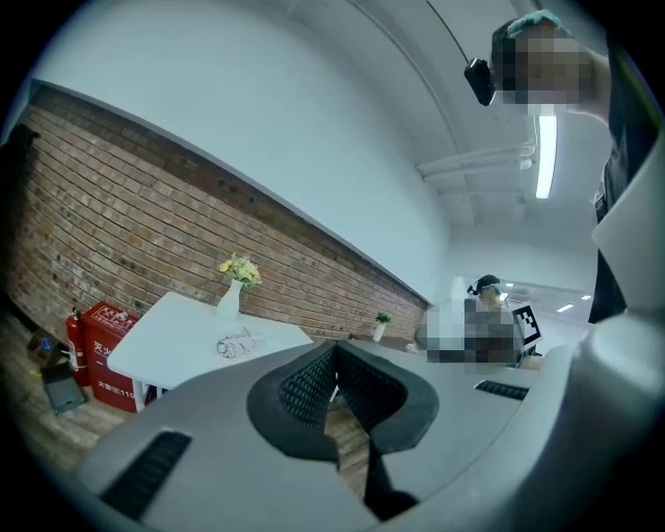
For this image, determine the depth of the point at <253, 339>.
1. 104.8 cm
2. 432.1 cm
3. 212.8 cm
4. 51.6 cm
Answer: 4. 51.6 cm
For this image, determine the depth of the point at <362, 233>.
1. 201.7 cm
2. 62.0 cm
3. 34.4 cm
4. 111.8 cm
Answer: 4. 111.8 cm
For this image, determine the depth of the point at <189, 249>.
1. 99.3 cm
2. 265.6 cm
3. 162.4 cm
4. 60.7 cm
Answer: 4. 60.7 cm
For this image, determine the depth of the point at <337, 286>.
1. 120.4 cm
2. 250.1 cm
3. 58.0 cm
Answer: 1. 120.4 cm
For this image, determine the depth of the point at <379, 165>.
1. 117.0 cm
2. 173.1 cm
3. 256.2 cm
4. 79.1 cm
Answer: 1. 117.0 cm
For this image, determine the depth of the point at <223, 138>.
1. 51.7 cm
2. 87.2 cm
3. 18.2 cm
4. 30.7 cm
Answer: 1. 51.7 cm
